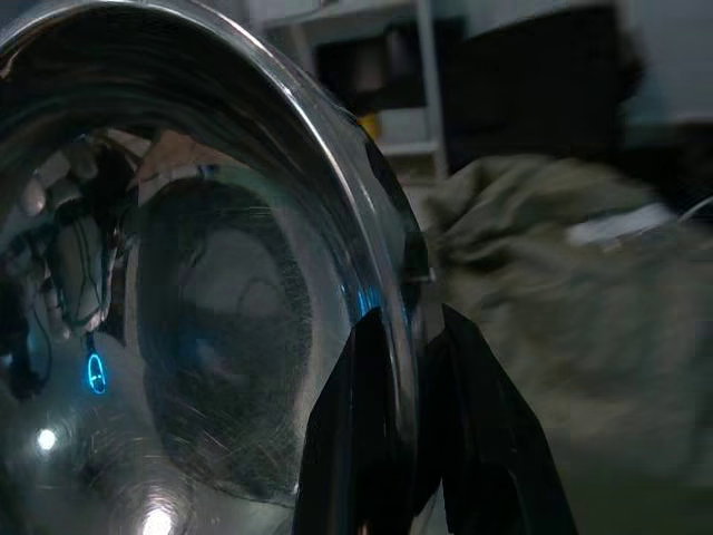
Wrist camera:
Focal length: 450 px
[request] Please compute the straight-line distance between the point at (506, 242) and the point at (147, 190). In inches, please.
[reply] 19.6
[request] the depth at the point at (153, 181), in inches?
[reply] 5.3
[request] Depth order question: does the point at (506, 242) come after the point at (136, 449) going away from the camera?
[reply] yes
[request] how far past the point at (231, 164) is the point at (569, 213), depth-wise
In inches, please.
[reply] 16.7
